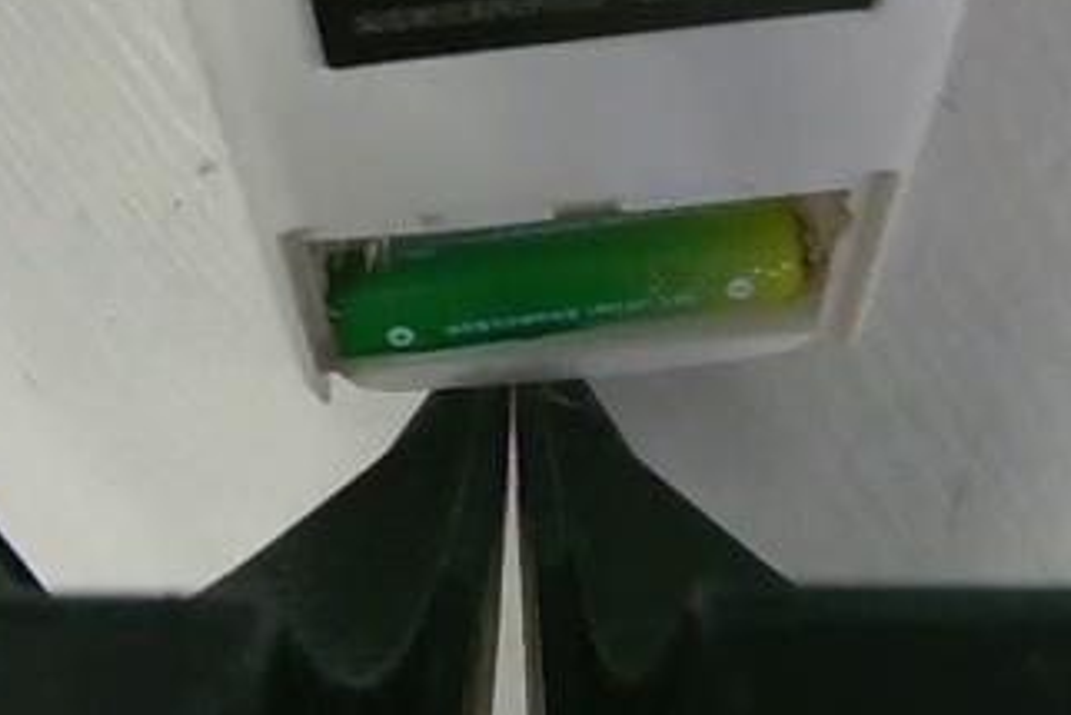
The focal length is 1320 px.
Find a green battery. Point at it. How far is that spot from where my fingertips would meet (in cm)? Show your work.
Where the fingertips would meet: pixel (509, 380), depth ≈ 14.9 cm
Green battery: pixel (420, 294), depth ≈ 11.5 cm
Forward = object depth - fingertip depth = 11.5 - 14.9 = -3.4 cm
Right of the fingertips ≈ -0.7 cm
Down from the fingertips ≈ -1.2 cm
Total distance = sqrt(forward^2 + right^2 + down^2) = sqrt((-3.4)^2 + (-0.7)^2 + (-1.2)^2) = 3.7 cm
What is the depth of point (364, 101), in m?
0.089
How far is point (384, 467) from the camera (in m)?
0.105
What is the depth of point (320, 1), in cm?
8.2
